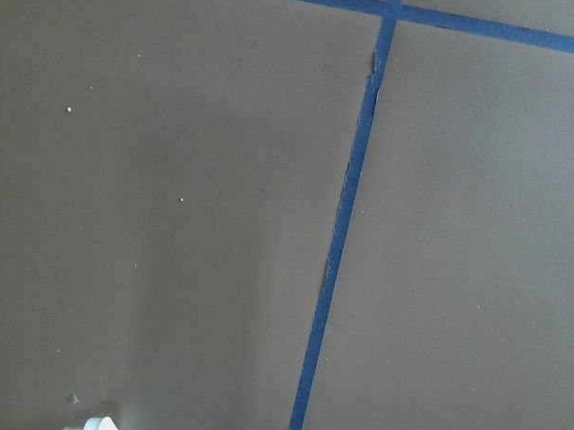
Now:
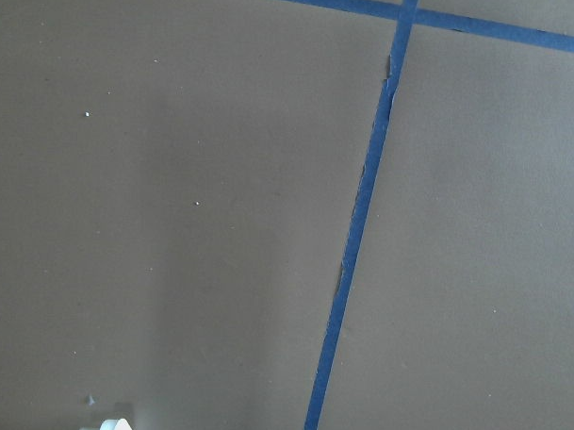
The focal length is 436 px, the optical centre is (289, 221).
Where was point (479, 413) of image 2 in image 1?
[463, 407]
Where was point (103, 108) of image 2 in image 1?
[85, 103]
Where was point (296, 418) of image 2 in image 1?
[282, 414]
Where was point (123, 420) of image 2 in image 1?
[108, 418]
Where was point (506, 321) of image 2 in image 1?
[489, 315]
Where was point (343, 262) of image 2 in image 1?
[328, 258]
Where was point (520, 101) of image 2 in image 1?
[503, 97]
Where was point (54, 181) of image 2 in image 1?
[35, 177]
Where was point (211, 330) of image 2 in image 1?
[196, 327]
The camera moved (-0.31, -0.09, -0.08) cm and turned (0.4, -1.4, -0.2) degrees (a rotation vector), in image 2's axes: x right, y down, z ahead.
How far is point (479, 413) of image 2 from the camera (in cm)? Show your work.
Same point in image 1: (463, 407)
Lens distortion: small
Without the rotation = (463, 407) rotated by (-0.4, 1.4, 0.2) degrees = (475, 413)
Disparity in x = 475 - 479 = -4 px, too small to triangulate
Depth: about 32.3 cm
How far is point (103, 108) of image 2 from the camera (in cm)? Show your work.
Same point in image 1: (85, 103)
Lens distortion: small
Without the rotation = (85, 103) rotated by (-0.4, 1.4, 0.2) degrees = (99, 107)
Disparity in x = 99 - 103 = -4 px, too small to triangulate
Depth: about 32.5 cm
